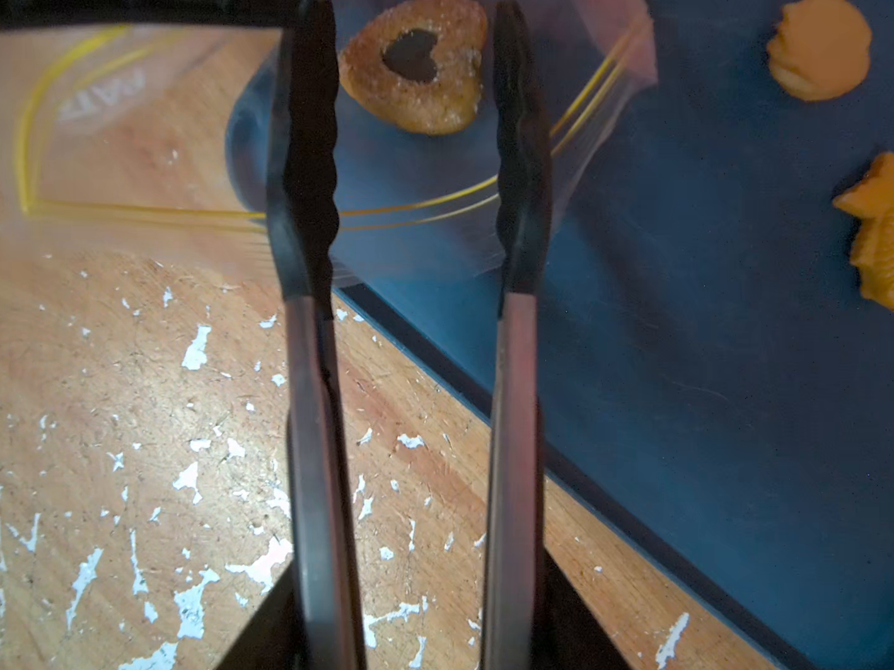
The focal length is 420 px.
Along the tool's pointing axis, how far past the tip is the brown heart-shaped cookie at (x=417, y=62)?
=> Close to 134 millimeters.
